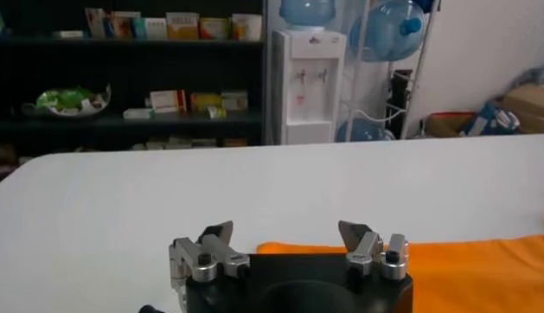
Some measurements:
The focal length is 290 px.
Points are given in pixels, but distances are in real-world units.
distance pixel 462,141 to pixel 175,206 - 47.6cm
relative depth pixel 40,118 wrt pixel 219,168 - 97.3cm
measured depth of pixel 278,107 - 145.7cm
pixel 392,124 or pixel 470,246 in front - Pixel 470,246
